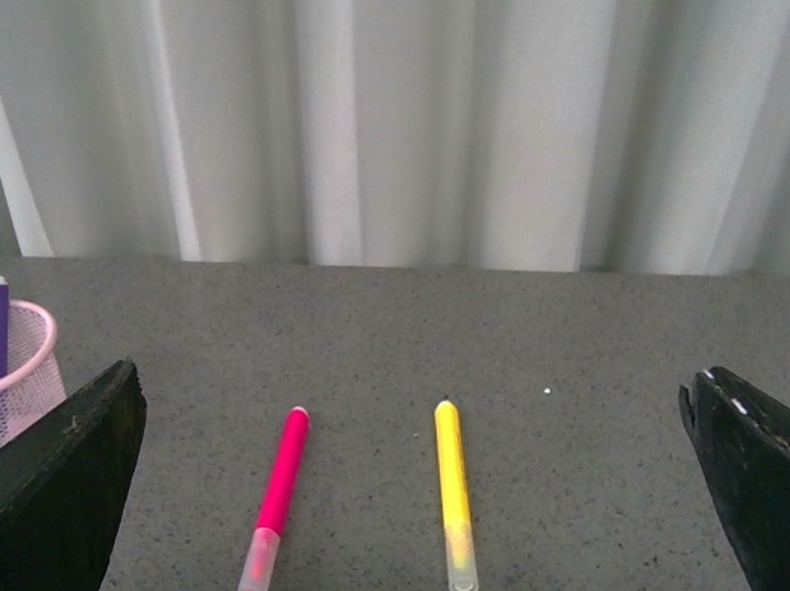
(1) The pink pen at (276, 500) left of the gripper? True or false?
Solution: True
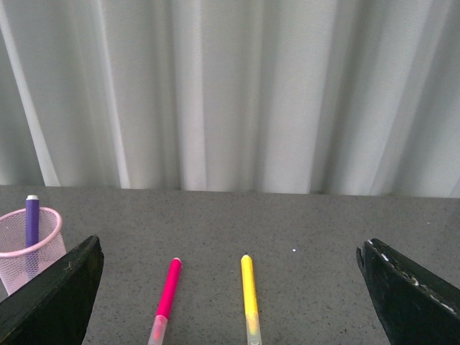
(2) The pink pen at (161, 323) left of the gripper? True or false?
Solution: True
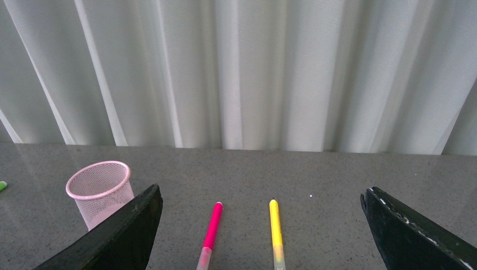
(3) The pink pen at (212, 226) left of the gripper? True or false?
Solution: True
